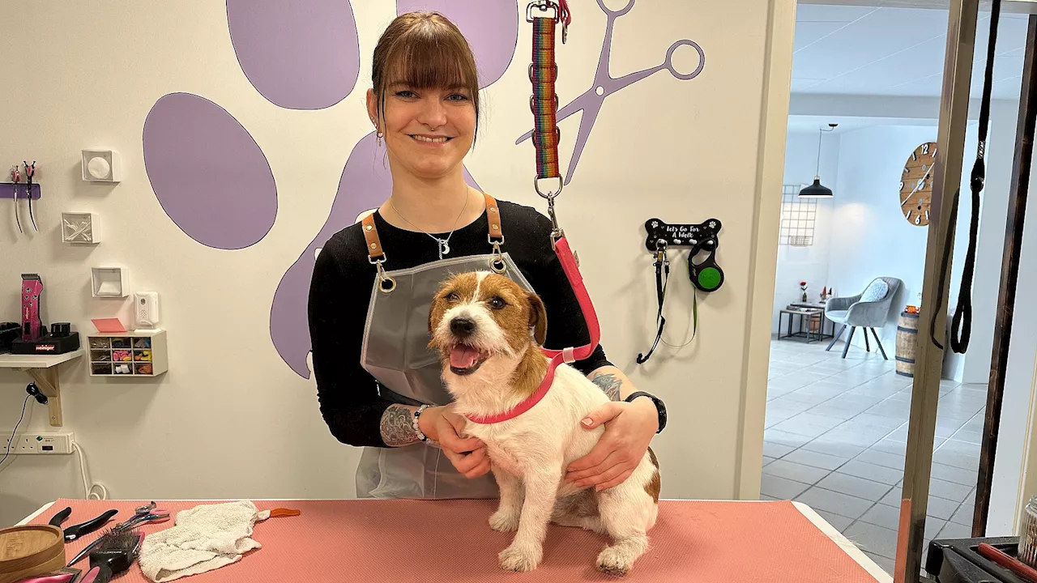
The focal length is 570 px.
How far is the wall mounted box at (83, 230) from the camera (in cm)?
183.7
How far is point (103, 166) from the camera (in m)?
1.815
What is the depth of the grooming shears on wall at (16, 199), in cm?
181.9
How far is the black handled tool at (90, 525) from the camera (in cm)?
115.0
